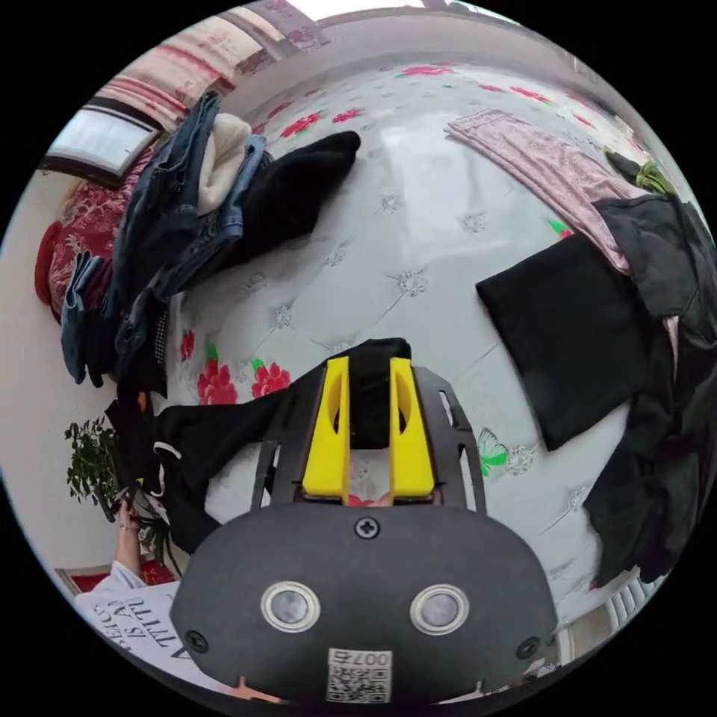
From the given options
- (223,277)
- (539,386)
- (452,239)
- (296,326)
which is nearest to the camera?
(539,386)

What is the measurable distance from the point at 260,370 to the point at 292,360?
0.065 meters

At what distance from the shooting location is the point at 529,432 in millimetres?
166

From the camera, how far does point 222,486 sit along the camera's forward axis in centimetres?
32.7

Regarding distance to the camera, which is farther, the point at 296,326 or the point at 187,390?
the point at 187,390

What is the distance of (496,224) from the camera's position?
18.6 cm

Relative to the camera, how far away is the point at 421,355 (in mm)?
216

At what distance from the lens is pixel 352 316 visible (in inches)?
9.76

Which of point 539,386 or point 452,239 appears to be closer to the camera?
point 539,386

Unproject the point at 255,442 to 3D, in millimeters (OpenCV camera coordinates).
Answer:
(-161, 125, 294)

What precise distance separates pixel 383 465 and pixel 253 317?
29.3 centimetres

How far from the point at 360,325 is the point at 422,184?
0.740 feet

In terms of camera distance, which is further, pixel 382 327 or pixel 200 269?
pixel 200 269

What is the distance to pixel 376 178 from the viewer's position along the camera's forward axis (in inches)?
9.75

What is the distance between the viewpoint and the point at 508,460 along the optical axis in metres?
0.171

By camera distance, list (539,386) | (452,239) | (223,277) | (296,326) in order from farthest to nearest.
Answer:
(223,277), (296,326), (452,239), (539,386)

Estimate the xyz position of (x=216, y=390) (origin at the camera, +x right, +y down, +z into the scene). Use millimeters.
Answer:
(-267, 52, 342)

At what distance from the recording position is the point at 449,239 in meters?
0.208

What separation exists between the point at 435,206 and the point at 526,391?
0.812 ft

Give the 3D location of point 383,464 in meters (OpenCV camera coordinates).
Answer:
(0.030, 0.116, 0.221)

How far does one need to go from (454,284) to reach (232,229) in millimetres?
313

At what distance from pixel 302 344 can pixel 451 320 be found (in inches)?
7.34

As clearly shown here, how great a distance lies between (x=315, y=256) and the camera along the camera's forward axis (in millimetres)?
276
